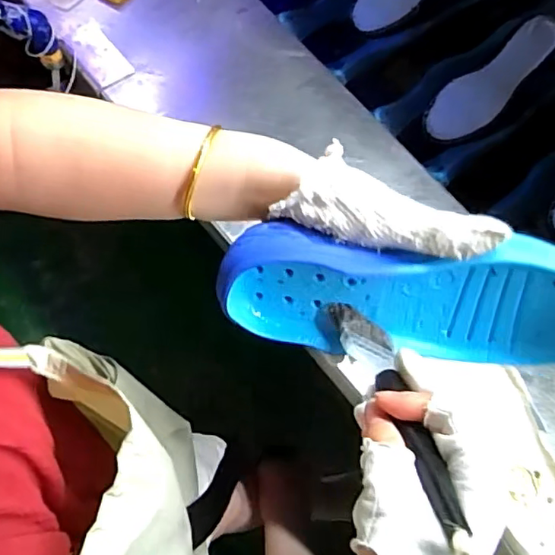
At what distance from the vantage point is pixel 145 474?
0.256 meters

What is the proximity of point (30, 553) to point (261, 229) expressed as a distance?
19.2 cm

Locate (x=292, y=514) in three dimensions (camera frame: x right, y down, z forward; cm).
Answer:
(2.4, 37.7, 89.6)

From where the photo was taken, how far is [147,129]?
339 mm

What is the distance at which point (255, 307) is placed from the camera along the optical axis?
0.354m

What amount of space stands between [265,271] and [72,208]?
131 mm

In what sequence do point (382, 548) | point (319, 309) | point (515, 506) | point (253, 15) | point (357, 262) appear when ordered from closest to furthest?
1. point (382, 548)
2. point (357, 262)
3. point (319, 309)
4. point (515, 506)
5. point (253, 15)

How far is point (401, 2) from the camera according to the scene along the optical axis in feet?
2.504

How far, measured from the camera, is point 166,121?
0.344 meters

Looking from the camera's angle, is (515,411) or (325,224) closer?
(325,224)

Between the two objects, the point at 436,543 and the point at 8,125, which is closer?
the point at 436,543

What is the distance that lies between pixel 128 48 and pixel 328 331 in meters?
0.485

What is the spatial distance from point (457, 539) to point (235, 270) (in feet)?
0.580

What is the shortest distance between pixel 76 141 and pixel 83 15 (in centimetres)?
42.8

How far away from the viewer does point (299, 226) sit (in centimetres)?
32.6

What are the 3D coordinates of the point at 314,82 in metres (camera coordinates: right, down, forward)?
(0.044, -0.233, 0.658)

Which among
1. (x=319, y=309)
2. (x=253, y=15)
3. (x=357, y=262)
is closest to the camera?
(x=357, y=262)

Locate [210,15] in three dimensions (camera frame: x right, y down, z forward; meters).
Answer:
(-0.083, -0.322, 0.683)

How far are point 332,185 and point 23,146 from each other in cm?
17.8

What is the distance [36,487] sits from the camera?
24.9 centimetres

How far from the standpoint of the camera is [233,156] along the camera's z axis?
0.335 meters

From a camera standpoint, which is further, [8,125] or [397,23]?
[397,23]

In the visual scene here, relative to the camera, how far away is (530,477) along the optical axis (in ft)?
1.612
